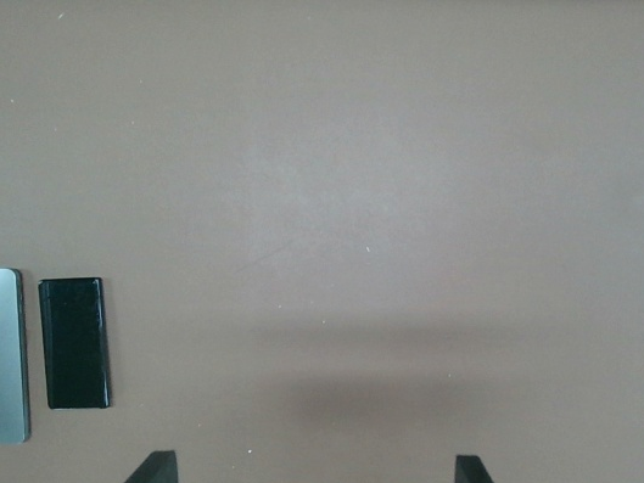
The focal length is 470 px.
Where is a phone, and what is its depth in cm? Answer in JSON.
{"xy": [72, 301], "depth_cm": 55.0}
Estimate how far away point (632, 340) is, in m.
0.560
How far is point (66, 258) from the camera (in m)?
0.551
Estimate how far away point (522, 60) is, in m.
0.532
